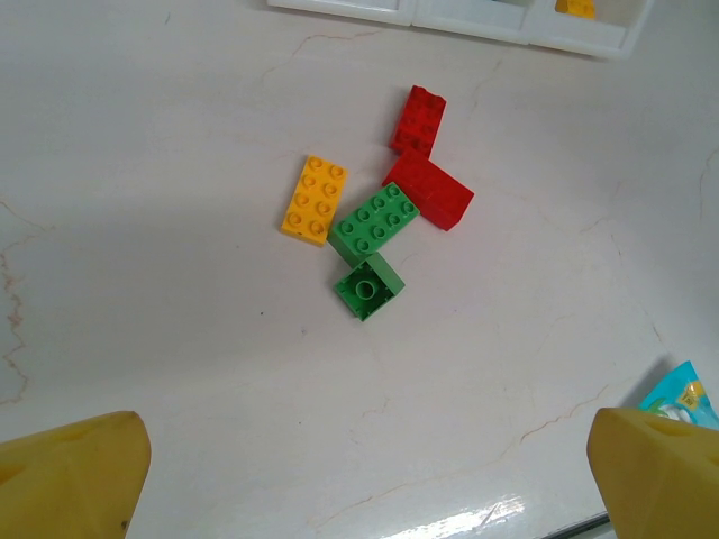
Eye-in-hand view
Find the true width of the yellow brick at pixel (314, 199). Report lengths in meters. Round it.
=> approx. 0.03 meters
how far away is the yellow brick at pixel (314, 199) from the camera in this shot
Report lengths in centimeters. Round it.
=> approx. 31 centimeters
